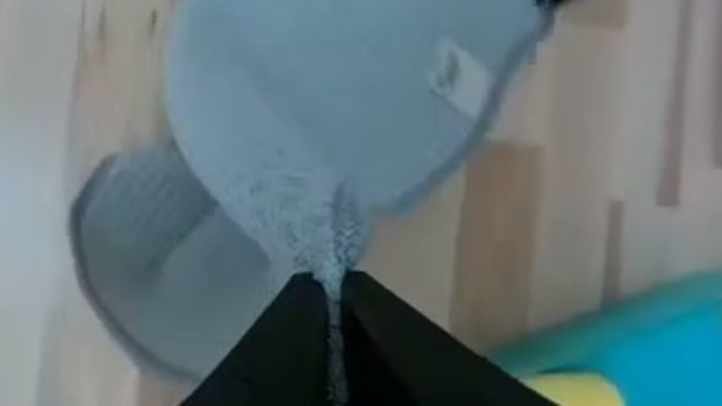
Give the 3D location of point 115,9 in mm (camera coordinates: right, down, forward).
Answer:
(-130, -103, 364)

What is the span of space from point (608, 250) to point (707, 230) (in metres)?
0.065

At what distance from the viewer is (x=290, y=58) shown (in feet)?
1.255

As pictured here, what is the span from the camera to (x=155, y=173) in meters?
0.370

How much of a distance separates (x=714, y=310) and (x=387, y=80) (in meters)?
0.235

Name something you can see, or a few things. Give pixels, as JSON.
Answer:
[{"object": "grey towel", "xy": [319, 228]}]

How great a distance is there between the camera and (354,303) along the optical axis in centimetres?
9.4

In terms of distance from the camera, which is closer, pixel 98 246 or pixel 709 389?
pixel 98 246

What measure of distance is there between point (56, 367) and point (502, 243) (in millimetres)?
253

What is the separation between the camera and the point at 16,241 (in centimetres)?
35.1

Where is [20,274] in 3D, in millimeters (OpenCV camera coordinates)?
(-176, 38, 351)

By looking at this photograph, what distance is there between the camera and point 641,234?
0.445 meters

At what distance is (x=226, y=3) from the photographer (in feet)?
1.232

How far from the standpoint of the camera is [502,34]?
0.413 metres

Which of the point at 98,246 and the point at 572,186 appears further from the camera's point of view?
the point at 572,186

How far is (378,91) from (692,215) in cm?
20.6

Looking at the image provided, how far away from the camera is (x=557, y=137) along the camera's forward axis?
0.431 meters

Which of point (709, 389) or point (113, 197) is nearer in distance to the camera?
point (113, 197)
